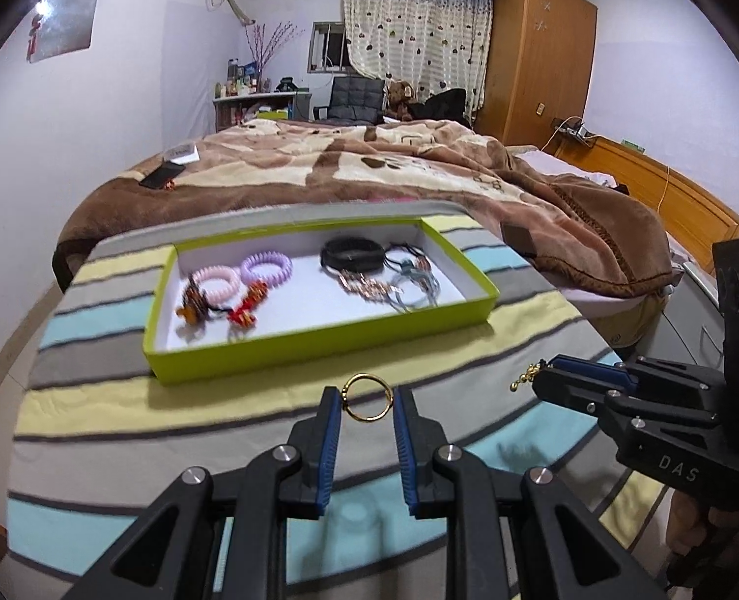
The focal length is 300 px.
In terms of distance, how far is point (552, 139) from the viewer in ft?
4.996

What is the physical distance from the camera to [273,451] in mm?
76

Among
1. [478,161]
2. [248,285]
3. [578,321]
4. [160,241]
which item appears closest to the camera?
[248,285]

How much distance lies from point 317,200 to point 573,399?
1.894ft

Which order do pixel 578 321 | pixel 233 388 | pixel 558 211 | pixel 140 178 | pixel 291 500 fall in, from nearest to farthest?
1. pixel 291 500
2. pixel 233 388
3. pixel 578 321
4. pixel 140 178
5. pixel 558 211

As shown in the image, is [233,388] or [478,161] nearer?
[233,388]

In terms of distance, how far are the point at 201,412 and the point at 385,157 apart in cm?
100.4

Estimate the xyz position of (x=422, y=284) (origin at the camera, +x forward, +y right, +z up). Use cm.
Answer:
(29.2, 5.1, 1.5)

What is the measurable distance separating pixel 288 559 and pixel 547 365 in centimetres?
17.7

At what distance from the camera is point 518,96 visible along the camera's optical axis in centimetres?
143.6

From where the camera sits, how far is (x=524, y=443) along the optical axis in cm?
16.8

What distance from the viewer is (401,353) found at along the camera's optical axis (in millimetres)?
222

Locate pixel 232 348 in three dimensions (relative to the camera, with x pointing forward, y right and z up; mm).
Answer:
(172, -85, -29)

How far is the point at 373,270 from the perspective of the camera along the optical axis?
300 mm

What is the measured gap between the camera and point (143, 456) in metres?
0.127

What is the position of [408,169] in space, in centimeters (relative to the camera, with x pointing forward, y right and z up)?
(83.0, 11.5, 38.6)

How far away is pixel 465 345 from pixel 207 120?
260.8 centimetres

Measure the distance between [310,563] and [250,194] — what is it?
2.024 ft

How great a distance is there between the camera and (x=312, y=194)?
2.022ft

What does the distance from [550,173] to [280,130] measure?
1331 mm

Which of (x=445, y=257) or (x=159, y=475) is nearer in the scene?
(x=159, y=475)

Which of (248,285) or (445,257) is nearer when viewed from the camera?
(248,285)

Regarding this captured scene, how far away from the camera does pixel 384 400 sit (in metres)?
0.188
